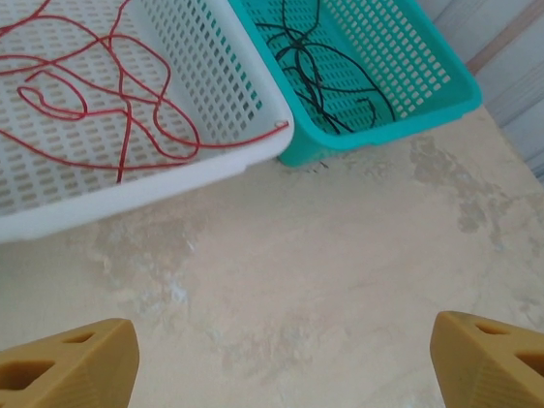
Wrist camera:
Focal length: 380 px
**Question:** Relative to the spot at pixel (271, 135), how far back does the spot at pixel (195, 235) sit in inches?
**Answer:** 2.1 in

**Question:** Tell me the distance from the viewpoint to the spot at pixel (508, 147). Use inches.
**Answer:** 23.2 in

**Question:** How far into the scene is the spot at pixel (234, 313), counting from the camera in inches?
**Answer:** 12.9 in

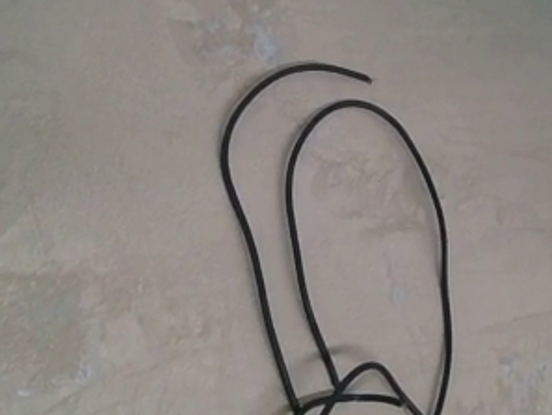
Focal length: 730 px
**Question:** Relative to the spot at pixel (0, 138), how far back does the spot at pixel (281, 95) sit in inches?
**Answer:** 2.7 in

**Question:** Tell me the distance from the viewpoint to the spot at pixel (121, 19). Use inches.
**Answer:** 11.8 in

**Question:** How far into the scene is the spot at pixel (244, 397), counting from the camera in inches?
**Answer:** 11.7 in

